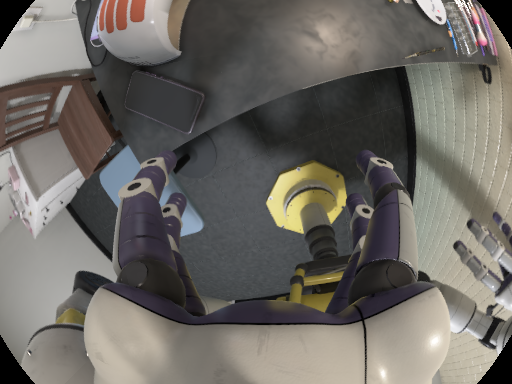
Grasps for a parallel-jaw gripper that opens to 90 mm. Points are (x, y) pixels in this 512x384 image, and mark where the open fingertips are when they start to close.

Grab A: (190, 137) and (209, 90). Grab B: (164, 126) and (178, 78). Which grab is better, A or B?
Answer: B

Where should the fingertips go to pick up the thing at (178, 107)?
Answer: [[155, 122], [170, 76]]

